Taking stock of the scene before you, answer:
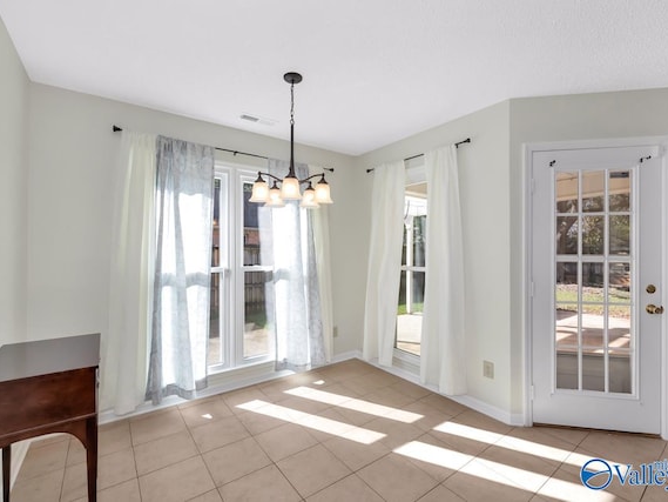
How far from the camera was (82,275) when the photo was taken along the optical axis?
2.38 meters

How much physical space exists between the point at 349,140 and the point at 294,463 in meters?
3.06

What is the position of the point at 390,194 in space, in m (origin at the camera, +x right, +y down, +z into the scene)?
(0.63, -0.64, 3.55)

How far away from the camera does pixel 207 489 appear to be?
5.99 feet

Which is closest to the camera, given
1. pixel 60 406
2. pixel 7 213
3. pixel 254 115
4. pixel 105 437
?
pixel 60 406

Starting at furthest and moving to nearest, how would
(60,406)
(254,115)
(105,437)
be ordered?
(254,115) → (105,437) → (60,406)

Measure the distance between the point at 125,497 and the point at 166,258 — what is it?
5.40 ft

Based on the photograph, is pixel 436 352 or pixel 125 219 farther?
pixel 436 352

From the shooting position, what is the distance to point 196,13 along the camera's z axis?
1.62 metres

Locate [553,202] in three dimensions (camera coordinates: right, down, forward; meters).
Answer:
(1.75, -0.39, 2.55)

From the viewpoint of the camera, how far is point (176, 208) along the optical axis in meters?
2.69

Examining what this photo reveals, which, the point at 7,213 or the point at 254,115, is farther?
the point at 254,115

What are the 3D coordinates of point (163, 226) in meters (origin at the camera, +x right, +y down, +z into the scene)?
(-1.46, -0.21, 2.64)

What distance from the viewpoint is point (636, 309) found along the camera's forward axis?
242cm

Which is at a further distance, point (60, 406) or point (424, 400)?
point (424, 400)

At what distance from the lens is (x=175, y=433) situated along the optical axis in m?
2.39

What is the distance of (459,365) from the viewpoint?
2889 millimetres

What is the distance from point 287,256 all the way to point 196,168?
1.24m

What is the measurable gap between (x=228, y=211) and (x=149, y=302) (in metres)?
1.12

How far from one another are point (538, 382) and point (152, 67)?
146 inches

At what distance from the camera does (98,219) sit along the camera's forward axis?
2.44m

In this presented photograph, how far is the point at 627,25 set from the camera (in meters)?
1.74

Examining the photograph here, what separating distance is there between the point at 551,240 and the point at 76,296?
12.2ft
